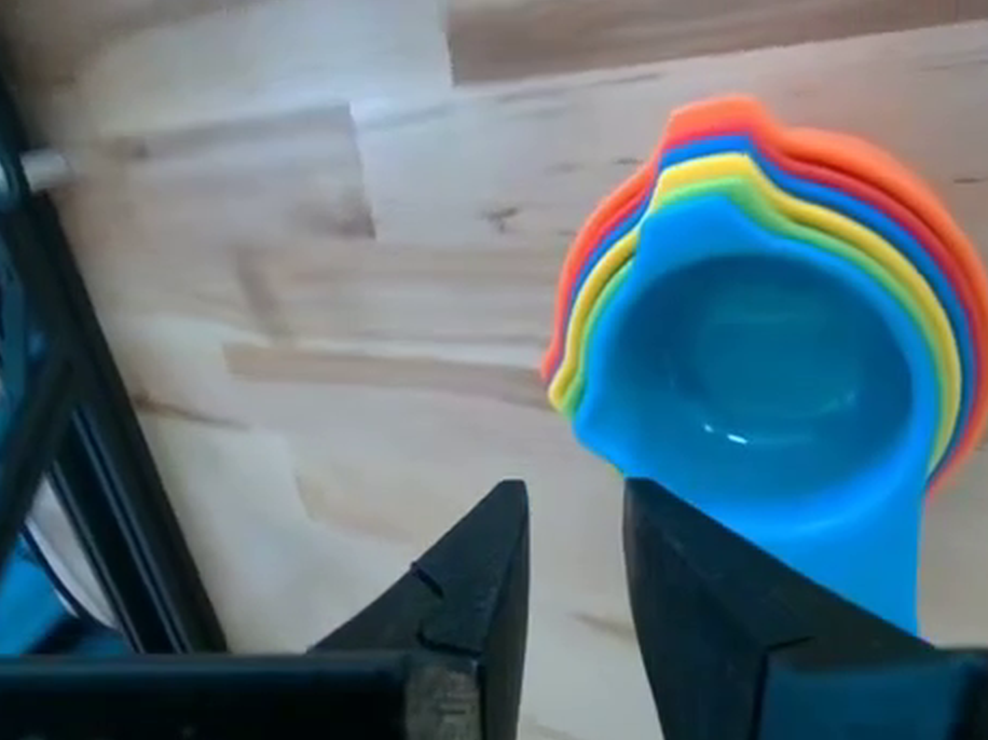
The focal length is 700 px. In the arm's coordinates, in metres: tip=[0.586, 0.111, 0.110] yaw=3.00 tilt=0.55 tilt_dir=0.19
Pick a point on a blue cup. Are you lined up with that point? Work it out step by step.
Blue cup: pixel (758, 404)
Going straight down, the gripper lands at: (684, 379)
Offset right in the picture ≈ 0.014 m
Offset up in the picture ≈ -0.004 m
Picture right, in the arm's axes = (cos(yaw), sin(yaw)) = (cos(3.00), sin(3.00)) = (-0.990, 0.141)
Picture up, in the arm's axes = (-sin(yaw), cos(yaw)) = (-0.141, -0.990)
Move = offset right × picture right + offset up × picture up = 0.014 × (-0.990, 0.141) + (-0.004) × (-0.141, -0.990) = (-0.013, 0.006) m
Goal = tip + move = (0.586, 0.111) + (-0.013, 0.006) = (0.573, 0.117) m
Length of the move = √((-0.013)² + 0.006²) = 0.014 m
Lined up (within 0.02 m)? 0.014 < 0.02, so yes
